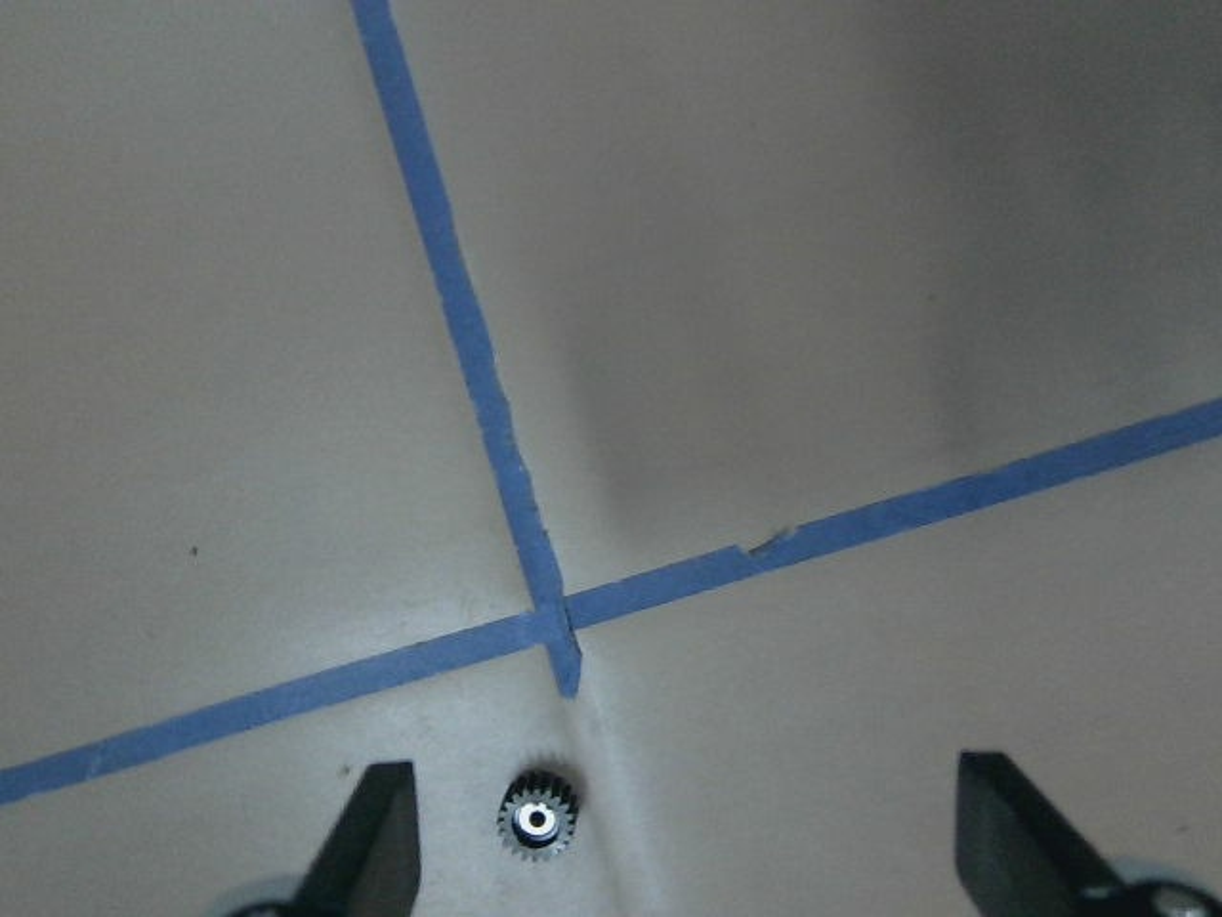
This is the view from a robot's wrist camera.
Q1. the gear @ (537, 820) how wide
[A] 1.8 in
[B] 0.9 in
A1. B

